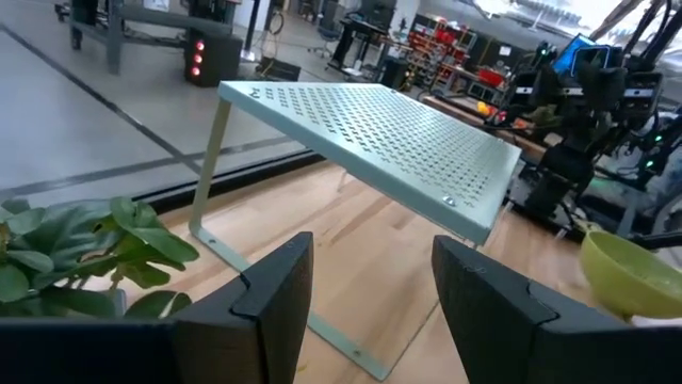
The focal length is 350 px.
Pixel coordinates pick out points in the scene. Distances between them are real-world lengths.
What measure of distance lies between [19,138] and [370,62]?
3.59 meters

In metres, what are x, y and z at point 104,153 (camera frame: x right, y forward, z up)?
(-1.356, 1.943, 0.238)

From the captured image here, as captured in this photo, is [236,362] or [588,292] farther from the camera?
[588,292]

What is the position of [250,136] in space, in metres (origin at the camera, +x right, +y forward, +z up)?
(-0.756, 2.816, 0.481)

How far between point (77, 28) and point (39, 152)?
1.86m

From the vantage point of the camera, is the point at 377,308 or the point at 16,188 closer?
the point at 377,308

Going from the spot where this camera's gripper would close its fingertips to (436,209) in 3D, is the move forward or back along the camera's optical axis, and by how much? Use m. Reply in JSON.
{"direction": "forward", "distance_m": 0.104}

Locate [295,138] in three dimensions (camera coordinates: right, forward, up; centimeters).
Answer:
(-3.6, 25.9, 4.3)

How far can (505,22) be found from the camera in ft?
11.79

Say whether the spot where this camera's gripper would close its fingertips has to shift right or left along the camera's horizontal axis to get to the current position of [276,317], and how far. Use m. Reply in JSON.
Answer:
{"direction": "left", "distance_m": 0.023}

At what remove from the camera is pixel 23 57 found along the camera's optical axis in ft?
8.59

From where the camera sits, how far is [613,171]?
1514 millimetres

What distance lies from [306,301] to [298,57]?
15.674ft

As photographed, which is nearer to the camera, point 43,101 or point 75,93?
point 43,101

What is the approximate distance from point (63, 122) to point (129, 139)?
1.220ft

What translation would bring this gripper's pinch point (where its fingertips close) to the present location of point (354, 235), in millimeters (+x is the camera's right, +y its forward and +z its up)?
(3, 318, -31)

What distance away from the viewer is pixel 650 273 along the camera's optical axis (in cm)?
49.5

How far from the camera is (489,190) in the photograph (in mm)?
262

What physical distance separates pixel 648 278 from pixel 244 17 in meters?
4.76

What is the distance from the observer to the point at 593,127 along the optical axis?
0.57m

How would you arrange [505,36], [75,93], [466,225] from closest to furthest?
[466,225], [75,93], [505,36]

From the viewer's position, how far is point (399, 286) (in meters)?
0.37

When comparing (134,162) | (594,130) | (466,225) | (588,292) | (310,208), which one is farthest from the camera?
(134,162)

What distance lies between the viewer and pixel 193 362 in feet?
0.12

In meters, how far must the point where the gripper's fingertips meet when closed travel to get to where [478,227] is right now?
0.12

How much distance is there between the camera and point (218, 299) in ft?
0.21

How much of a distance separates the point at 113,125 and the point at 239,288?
8.722ft
